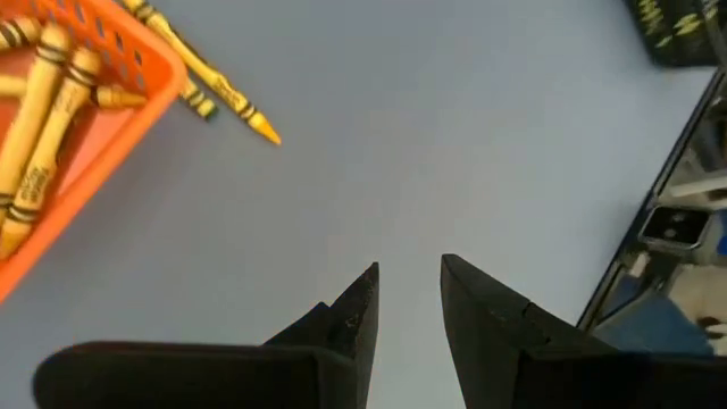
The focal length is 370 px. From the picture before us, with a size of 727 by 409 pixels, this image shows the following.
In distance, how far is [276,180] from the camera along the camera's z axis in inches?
8.03

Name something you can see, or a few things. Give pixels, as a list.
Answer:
- orange tray (157,80)

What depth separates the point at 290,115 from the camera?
205 mm

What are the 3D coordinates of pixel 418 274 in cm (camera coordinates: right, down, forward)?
(3.5, 4.5, 24.8)

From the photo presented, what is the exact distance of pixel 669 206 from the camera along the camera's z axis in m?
0.329

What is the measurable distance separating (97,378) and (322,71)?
0.199 meters

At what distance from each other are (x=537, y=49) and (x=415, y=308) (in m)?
0.217

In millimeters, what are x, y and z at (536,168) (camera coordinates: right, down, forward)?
(134, -31, 290)

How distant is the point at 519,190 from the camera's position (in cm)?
28.3

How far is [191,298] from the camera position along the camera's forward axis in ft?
0.620

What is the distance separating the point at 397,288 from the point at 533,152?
0.153 meters

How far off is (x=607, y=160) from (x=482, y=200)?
149mm

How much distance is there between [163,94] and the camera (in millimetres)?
131

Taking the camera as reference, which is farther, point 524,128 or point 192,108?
point 524,128

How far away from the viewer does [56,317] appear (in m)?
0.165

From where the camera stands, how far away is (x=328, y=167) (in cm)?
21.6

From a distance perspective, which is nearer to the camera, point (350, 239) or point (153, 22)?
point (153, 22)

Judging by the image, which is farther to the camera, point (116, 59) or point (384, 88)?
point (384, 88)
